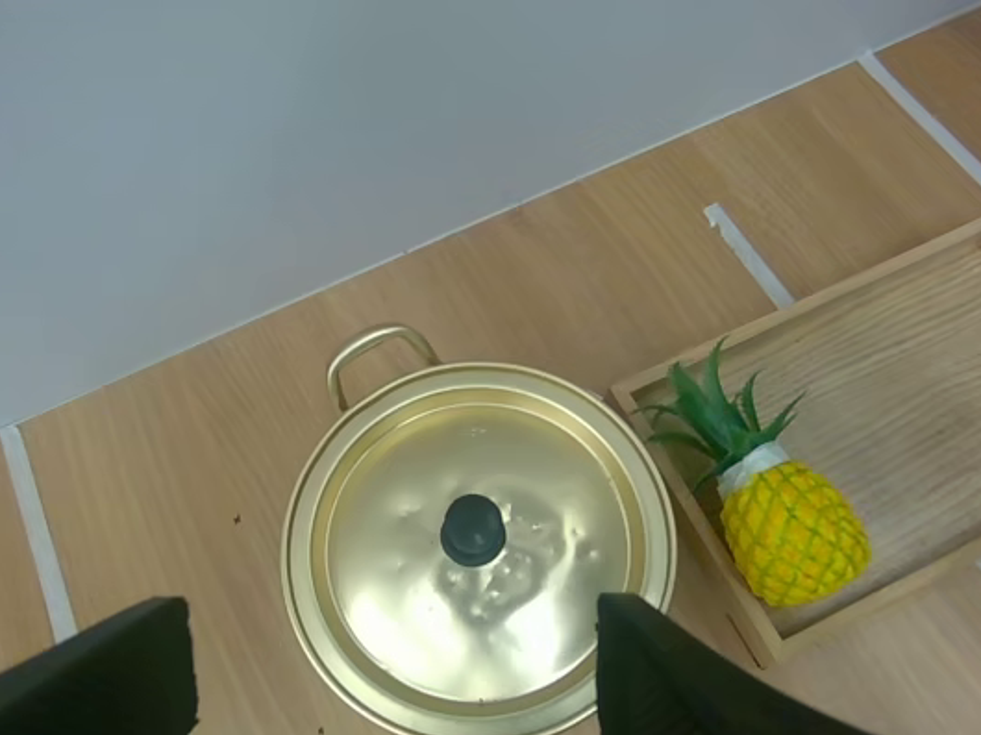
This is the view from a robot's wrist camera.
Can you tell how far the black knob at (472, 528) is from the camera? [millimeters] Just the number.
289

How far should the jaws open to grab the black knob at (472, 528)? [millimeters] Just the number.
26

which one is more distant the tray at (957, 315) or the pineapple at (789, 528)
tray

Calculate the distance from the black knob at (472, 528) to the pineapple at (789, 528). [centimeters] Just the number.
14.2

